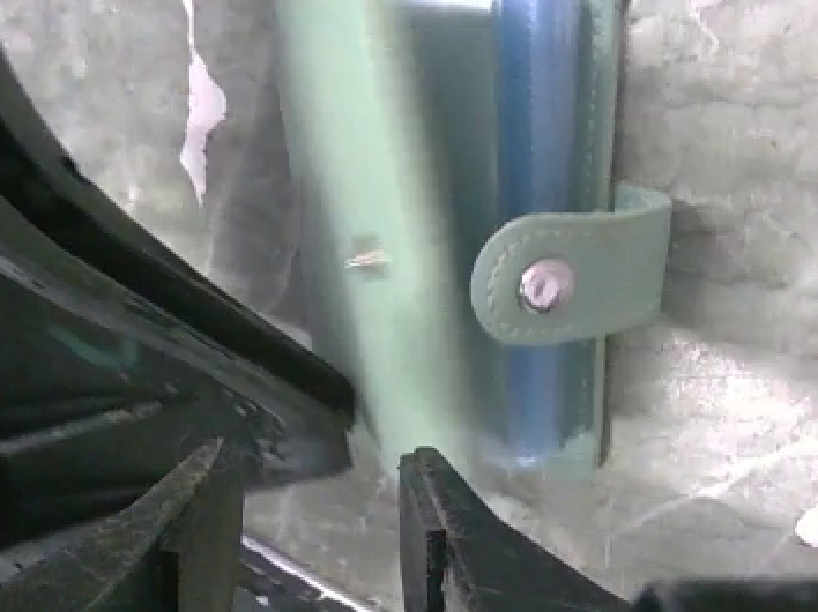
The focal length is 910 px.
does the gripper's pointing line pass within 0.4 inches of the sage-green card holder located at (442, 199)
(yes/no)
No.
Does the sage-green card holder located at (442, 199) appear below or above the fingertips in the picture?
Above.
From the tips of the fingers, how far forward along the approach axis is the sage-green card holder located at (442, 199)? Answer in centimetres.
About 4.7 centimetres.
